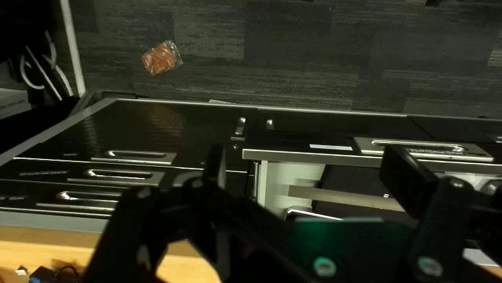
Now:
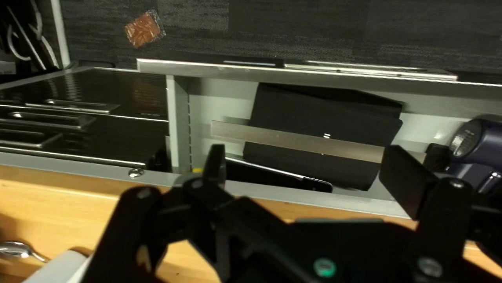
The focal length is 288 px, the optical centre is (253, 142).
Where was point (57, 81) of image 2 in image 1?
[97, 123]
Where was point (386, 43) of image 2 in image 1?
[388, 69]
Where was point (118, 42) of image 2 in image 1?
[135, 70]
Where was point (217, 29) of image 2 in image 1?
[232, 57]
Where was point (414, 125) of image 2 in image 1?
hidden
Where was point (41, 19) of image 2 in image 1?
[56, 49]
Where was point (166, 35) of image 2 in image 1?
[183, 63]
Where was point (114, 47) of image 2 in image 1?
[131, 75]
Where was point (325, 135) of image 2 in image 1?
[385, 195]
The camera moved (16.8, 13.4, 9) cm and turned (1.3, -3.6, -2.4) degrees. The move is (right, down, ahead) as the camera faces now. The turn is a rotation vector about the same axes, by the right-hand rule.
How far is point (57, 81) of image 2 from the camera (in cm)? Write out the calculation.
In image 1: (97, 123)
Lens distortion: small
With the camera's turn undone = (97, 123) rotated by (-1.3, 3.6, 2.4) degrees = (121, 124)
Parallax in x = 121 - 57 = 64 px
Pixels from centre = 121 - 253 = -132 px
Depth = (focal length * move right - pixels from centre * move ahead) / parallax = (288 * 16.8 - (-132) * 9) / 64 = (4838.4 - (-1188)) / 64 = 6026.4 / 64 = 94.2 cm
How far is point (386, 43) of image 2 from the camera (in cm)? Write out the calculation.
In image 1: (388, 69)
Lens distortion: small
With the camera's turn undone = (388, 69) rotated by (-1.3, 3.6, 2.4) degrees = (413, 80)
Parallax in y = 80 - 43 = 37 px
Pixels from centre = 80 - 142 = -62 px
Depth = (focal length * move down - pixels from centre * move ahead) / parallax = (288 * 13.4 - (-62) * 9) / 37 = (3859.2 - (-558)) / 37 = 4417.2 / 37 = 119.4 cm
